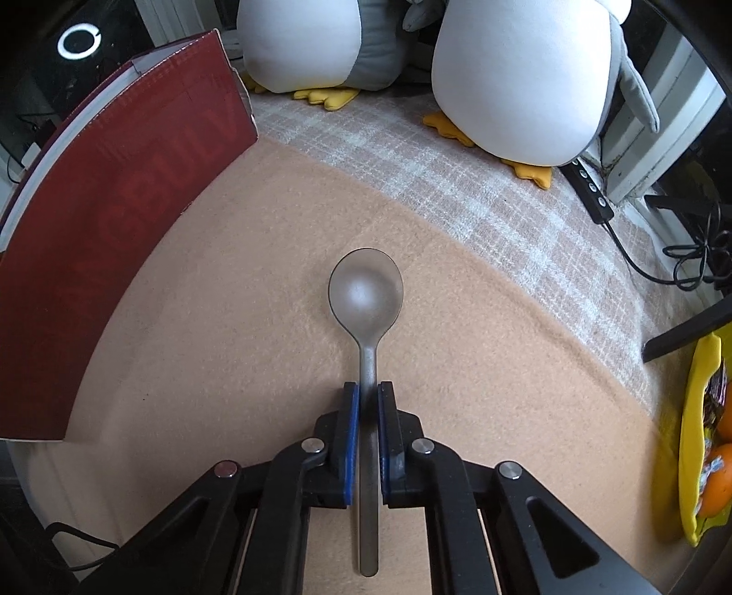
how far is it the grey translucent plastic spoon seen at [366, 298] to the spot at pixel [235, 232]
Report lengths in m. Approx. 0.09 meters
what is distance of the spot at pixel [317, 297] to the camera
Report lengths in m. Approx. 0.14 meters
Depth of the grey translucent plastic spoon seen at [366, 298] from the viewer? Report lengths in m. Approx. 0.13 meters
camera to the spot at pixel [318, 501] distance pls
Report lengths in m. Approx. 0.06 meters
the spot at pixel [235, 232] vs the spot at pixel [257, 386], which is further away The spot at pixel [235, 232]
